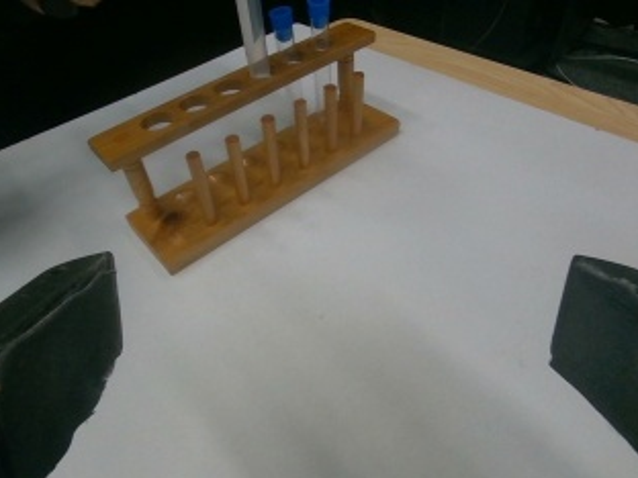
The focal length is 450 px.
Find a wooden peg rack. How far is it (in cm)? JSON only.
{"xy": [187, 219], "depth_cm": 33.1}
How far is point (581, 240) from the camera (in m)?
0.301
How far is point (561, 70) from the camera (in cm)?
163.0
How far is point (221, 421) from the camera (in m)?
0.239
